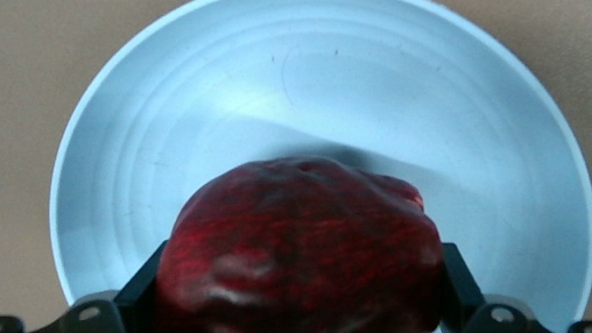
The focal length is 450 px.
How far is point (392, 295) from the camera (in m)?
0.117
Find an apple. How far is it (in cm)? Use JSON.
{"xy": [300, 276], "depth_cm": 11.0}
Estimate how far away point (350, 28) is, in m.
0.159
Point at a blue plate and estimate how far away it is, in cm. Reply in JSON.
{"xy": [311, 84], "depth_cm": 17.1}
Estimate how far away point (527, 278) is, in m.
0.174
